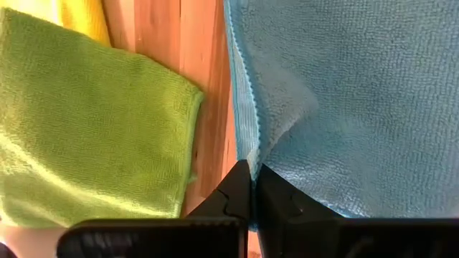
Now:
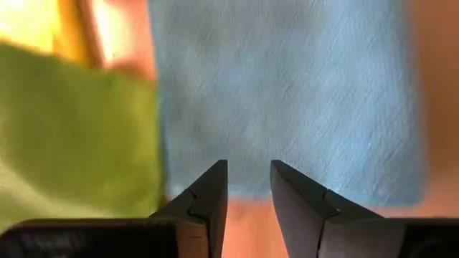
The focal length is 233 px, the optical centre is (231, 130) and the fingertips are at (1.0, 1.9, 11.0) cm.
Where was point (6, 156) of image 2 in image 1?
[25, 141]
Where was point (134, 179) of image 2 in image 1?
[161, 171]
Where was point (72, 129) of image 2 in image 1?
[96, 116]
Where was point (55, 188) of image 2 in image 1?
[79, 176]
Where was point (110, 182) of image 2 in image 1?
[137, 173]
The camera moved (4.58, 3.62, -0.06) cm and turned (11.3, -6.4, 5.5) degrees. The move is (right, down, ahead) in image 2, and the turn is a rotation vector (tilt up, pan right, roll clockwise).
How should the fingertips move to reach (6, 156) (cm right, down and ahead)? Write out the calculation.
In image 1: (25, 141)
Lens distortion: small
Without the rotation = (25, 141) rotated by (-11.3, 6.4, -5.5) degrees = (65, 203)
Shift in x = 65 - 6 = 59 px
Pixels from centre = 65 - 231 = -166 px
Depth = (focal length × move right - pixels from centre × move ahead) / shift = (233 × 4.58 - (-166) × (-0.06)) / 59 = (1067.14 - 9.96) / 59 = 1057.18 / 59 = 17.9 cm
Right of the camera ≈ -17.5 cm
Down from the camera ≈ 2.0 cm
From the fingertips = (right, down, depth) - fingertips = (-17.5, 2.0, 17.9) - (1.0, 1.9, 11.0) = (-18.5, 0.1, 6.9) cm
If I closed now, would that point be between the fingertips? no
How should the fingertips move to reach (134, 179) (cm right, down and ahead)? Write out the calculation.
In image 1: (161, 171)
Lens distortion: small
Without the rotation = (161, 171) rotated by (-11.3, 6.4, -5.5) degrees = (192, 225)
Shift in x = 192 - 134 = 58 px
Pixels from centre = 192 - 231 = -39 px
Depth = (focal length × move right - pixels from centre × move ahead) / shift = (233 × 4.58 - (-39) × (-0.06)) / 58 = (1067.14 - 2.34) / 58 = 1064.8 / 58 = 18.4 cm
Right of the camera = (x - centre x) × depth / focal length = (134 - 231) × 18.4 / 233 = -7.7 cm
Down from the camera = (y - centre y) × depth / focal length = (179 - 130) × 18.4 / 233 = 3.9 cm
From the fingertips = (right, down, depth) - fingertips = (-7.7, 3.9, 18.4) - (1.0, 1.9, 11.0) = (-8.7, 2.0, 7.4) cm
If I closed now, would that point be between the fingertips? no
